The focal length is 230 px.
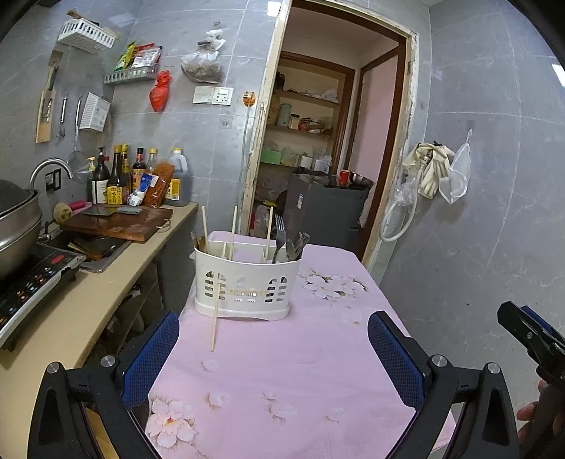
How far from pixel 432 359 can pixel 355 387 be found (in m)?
0.294

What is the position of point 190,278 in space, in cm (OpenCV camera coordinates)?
(-49.3, 26.0, 113.3)

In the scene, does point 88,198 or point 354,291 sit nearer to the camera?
point 354,291

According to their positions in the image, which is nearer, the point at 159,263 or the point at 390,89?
the point at 159,263

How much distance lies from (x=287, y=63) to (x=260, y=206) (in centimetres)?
153.3

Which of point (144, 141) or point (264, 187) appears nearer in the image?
point (144, 141)

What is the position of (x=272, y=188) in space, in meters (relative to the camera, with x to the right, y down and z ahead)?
(-0.100, -0.409, 2.256)

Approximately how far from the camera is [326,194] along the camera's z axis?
144.8 cm

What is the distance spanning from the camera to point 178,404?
0.200 meters

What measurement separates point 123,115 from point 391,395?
1.361 metres

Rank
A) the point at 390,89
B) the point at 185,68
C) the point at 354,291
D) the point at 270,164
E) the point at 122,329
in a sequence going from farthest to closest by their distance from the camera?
the point at 270,164 → the point at 390,89 → the point at 185,68 → the point at 122,329 → the point at 354,291

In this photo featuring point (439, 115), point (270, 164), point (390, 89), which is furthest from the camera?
point (270, 164)

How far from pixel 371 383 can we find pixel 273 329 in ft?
0.668

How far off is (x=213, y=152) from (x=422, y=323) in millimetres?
1220

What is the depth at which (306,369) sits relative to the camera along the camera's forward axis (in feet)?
1.008

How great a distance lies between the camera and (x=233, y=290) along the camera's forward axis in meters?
0.371

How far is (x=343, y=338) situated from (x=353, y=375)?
0.296 ft

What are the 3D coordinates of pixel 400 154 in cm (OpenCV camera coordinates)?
(61.0, -39.9, 103.1)

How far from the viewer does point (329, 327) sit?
0.416 metres

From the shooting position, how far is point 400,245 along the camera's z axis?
1.135m

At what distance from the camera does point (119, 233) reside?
53.6 cm

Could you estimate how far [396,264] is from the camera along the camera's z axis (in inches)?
44.90

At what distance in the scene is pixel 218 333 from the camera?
0.352 metres
